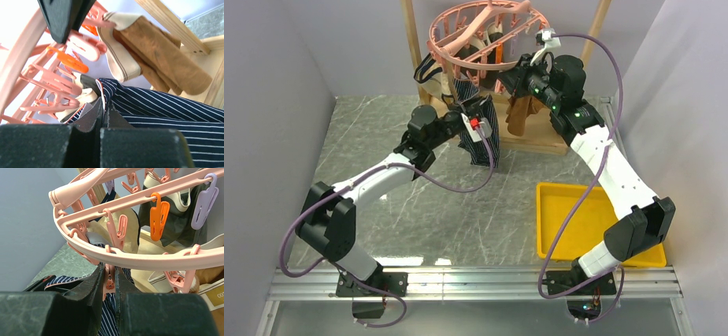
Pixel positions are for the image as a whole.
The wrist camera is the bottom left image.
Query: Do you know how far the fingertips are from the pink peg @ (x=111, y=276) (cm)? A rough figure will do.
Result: 1 centimetre
